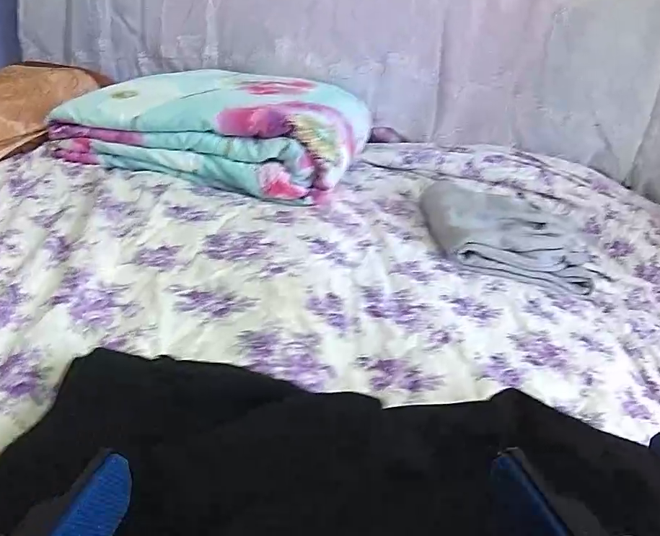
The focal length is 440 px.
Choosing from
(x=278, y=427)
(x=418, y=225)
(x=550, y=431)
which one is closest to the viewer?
(x=278, y=427)

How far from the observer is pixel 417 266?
1.666 ft

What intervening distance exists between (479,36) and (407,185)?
0.382 m

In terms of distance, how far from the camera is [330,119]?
2.046ft

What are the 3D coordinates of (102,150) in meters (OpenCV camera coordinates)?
(-0.320, -0.179, 0.563)

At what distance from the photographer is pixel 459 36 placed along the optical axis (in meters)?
0.807

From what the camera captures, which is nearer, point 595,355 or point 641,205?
point 595,355

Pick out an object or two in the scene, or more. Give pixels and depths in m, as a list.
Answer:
- folded grey garment [508,236]: 0.560 m
- folded floral blanket [220,135]: 0.554 m

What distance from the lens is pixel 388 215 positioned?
63.3cm

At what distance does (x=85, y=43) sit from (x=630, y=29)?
122.0 cm

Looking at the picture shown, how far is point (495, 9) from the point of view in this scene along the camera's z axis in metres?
0.768

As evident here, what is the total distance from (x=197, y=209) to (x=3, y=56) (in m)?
0.972

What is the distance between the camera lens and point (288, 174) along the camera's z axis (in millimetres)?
541

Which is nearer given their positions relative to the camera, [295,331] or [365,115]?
[295,331]

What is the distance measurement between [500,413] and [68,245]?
37.3 cm

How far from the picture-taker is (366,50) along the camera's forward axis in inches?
33.23

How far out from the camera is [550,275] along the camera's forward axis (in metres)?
0.568

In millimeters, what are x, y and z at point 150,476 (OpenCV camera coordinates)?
(-73, 83, 154)
